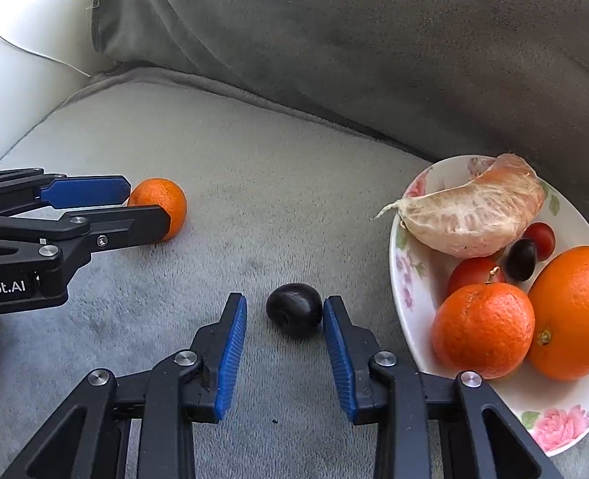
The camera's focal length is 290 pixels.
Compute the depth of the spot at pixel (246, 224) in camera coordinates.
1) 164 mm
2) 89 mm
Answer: 1
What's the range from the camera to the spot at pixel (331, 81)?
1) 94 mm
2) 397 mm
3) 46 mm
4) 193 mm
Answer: 4
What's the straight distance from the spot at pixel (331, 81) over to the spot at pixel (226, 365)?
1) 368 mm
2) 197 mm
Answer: 2
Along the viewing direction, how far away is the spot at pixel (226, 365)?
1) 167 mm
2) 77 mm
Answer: 2
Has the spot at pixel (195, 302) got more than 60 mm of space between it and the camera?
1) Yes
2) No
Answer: 1
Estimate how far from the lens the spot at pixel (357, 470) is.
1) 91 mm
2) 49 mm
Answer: 1
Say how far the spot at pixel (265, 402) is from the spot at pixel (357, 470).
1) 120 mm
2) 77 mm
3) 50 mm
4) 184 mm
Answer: 3
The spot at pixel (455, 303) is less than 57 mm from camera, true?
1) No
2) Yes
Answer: 1
